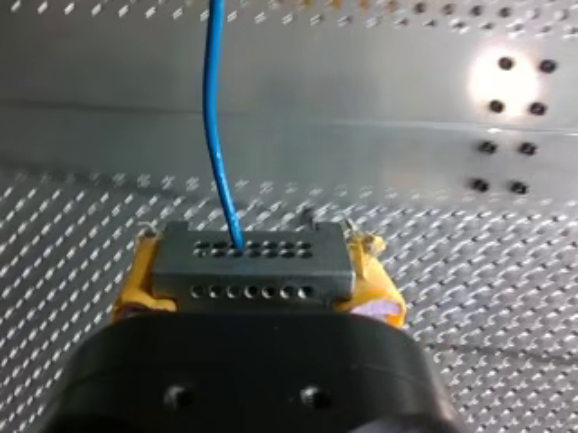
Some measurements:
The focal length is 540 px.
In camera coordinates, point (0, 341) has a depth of 0.476 metres.
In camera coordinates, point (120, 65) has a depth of 0.402 metres.
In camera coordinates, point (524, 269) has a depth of 0.460 metres.
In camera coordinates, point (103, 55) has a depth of 0.399 metres.
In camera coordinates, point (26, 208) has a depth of 0.436 metres.
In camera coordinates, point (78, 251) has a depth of 0.449 metres.
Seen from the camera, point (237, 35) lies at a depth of 0.397 metres.
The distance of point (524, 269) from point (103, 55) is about 0.375 metres.
